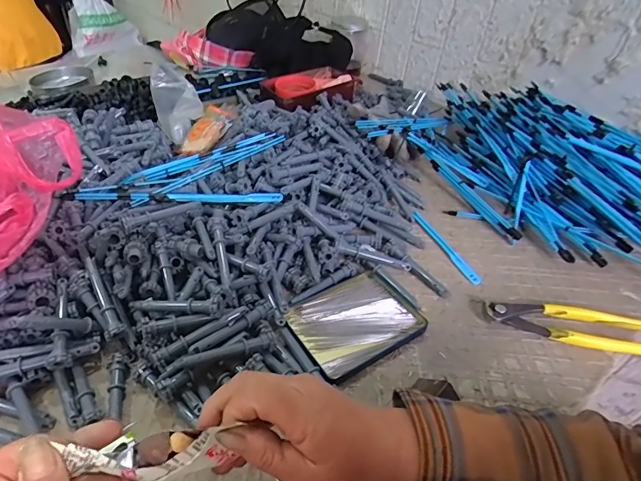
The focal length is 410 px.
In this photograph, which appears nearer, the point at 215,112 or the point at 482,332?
the point at 482,332

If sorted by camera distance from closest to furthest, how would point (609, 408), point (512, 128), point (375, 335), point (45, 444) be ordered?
1. point (45, 444)
2. point (375, 335)
3. point (512, 128)
4. point (609, 408)

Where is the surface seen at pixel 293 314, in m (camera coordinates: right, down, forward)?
(-0.031, 0.080, 0.445)

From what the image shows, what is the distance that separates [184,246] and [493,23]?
686 millimetres

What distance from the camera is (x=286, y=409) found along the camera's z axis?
23.1 cm

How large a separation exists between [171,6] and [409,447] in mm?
1738

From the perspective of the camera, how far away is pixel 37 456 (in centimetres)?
19.0

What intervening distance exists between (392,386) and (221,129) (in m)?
0.442

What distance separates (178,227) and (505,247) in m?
0.413

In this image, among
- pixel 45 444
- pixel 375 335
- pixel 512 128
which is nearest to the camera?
pixel 45 444

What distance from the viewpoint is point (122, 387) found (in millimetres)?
355

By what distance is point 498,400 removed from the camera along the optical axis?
0.392 meters

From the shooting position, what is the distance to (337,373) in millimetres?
399

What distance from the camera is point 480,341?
44.1 cm

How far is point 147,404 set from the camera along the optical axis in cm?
35.7

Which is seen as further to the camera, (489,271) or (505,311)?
(489,271)

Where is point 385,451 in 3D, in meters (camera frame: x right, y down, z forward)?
(0.039, 0.129, 0.256)

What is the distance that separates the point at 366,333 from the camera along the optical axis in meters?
0.439

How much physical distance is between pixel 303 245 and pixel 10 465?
0.342 m

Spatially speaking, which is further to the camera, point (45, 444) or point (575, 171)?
point (575, 171)

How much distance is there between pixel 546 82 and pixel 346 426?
0.712m

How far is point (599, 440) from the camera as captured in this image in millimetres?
291

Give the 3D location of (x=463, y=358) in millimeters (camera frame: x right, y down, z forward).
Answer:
(139, 116, 421)
